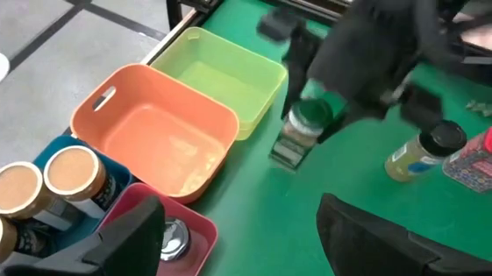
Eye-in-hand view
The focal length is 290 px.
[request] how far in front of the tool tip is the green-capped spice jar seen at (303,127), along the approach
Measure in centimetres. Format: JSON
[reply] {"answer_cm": 19.5}
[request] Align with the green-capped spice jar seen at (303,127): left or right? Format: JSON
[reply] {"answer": "right"}
